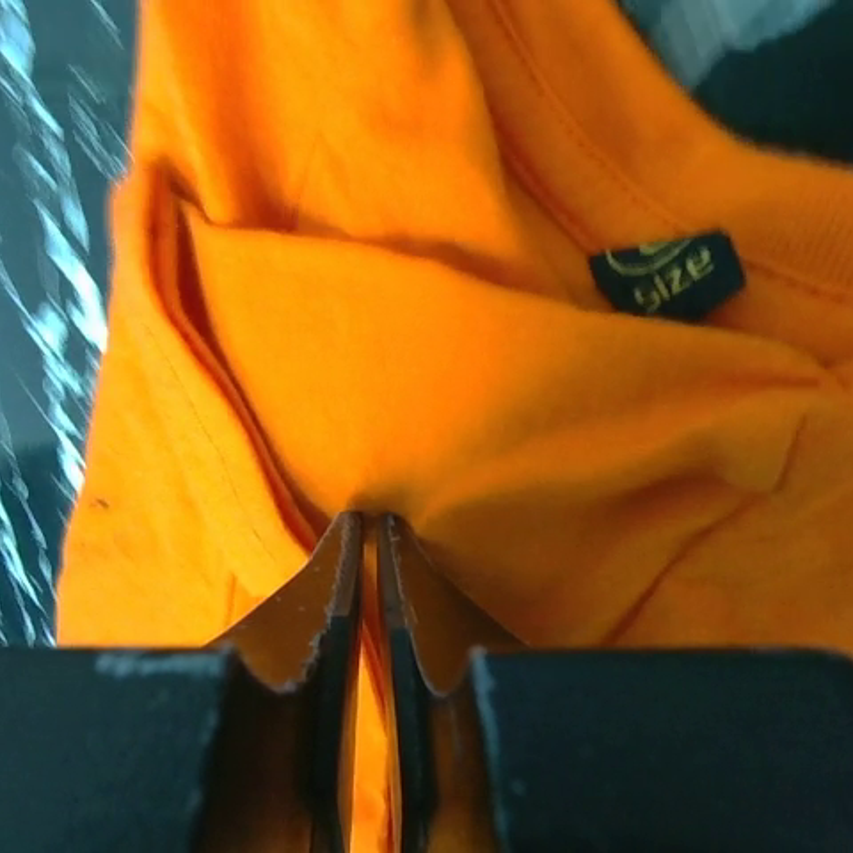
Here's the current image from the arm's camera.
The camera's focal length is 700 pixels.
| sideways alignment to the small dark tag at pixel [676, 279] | 4.4 centimeters to the right. |
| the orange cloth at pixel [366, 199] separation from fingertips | 6.7 centimeters. |
